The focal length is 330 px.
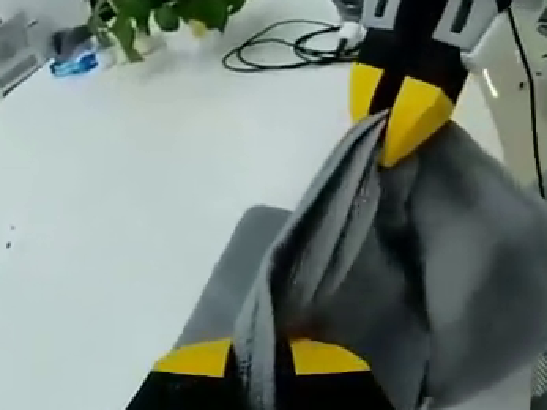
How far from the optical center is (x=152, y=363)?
0.802 feet

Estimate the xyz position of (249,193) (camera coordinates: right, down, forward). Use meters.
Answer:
(-0.026, -0.013, 0.361)

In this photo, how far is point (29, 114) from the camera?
0.601 m

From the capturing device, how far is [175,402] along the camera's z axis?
6.9 cm

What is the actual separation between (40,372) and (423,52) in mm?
394

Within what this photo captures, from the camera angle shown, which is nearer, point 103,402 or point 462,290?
point 462,290

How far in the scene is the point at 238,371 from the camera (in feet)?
0.314

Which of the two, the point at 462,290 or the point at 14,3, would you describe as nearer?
the point at 462,290

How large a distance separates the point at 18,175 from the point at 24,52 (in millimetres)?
2330

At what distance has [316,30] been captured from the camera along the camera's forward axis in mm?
660

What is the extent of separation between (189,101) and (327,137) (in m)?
0.238

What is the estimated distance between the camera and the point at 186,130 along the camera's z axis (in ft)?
1.494

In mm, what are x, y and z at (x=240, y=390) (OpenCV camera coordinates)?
(-10, 56, 90)

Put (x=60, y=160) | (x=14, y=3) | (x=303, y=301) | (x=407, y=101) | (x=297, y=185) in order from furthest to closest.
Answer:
(x=14, y=3) > (x=60, y=160) > (x=297, y=185) > (x=407, y=101) > (x=303, y=301)

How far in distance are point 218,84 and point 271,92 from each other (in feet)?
0.340

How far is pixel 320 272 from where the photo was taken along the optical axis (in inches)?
4.70

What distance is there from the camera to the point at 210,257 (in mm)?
311

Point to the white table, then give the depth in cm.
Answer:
(46, 215), 37.4 cm
